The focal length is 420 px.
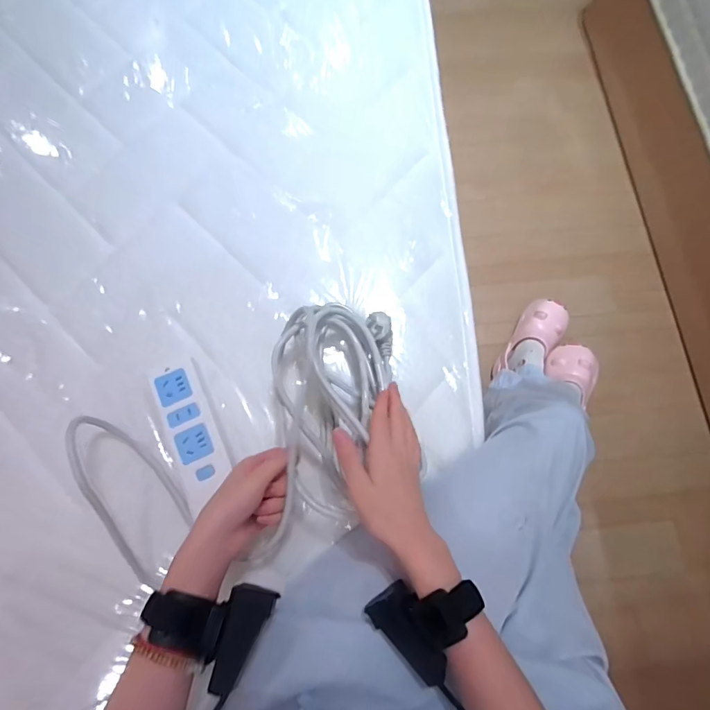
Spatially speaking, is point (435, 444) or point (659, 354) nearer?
point (435, 444)

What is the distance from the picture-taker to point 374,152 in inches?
23.19

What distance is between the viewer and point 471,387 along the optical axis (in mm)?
519

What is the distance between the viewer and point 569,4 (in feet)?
4.433

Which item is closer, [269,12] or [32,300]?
[32,300]

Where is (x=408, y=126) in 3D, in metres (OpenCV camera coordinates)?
(0.077, -0.331, 0.613)

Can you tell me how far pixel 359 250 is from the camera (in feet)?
1.758

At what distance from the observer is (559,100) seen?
1.212 m

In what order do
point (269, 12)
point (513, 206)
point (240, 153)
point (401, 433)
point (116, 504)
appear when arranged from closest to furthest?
1. point (401, 433)
2. point (116, 504)
3. point (240, 153)
4. point (269, 12)
5. point (513, 206)

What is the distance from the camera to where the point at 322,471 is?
1.537 feet

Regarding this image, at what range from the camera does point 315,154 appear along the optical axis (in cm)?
57.8

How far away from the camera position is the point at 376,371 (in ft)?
1.525

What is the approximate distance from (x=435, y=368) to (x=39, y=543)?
1.559 feet

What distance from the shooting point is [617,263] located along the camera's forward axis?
108.5 centimetres

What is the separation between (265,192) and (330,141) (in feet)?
0.404

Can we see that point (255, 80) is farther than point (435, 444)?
Yes

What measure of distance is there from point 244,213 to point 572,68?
1.256 metres

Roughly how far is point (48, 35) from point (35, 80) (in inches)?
3.09

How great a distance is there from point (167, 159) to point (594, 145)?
114.0 cm

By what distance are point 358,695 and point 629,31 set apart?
153.5 centimetres

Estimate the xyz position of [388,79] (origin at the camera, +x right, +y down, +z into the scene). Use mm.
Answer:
(50, -412, 633)

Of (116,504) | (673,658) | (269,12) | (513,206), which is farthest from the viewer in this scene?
(513,206)

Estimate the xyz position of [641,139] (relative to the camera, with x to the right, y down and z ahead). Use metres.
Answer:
(0.740, -0.555, 1.092)
